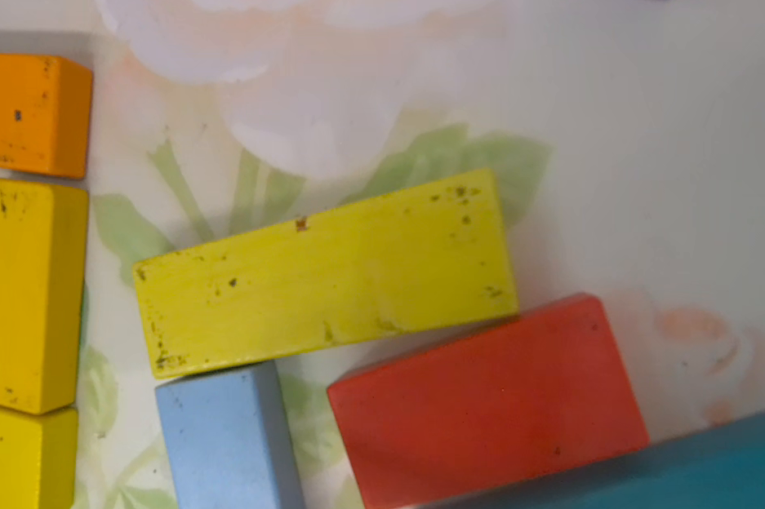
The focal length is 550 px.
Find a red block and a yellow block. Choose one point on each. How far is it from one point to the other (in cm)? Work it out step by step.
Red block: pixel (512, 405), depth ≈ 11.4 cm
Yellow block: pixel (386, 266), depth ≈ 12.0 cm
Difference in the image plane ≈ 3.7 cm
Depth difference = 12.0 − 11.4 = 0.6 cm
Straight-line distance = √(difference in the image plane² + depth difference²) = √(3.7² + 0.6²) = 3.7 cm
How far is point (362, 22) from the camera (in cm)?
13.0
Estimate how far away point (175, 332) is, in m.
0.138
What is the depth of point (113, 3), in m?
0.151
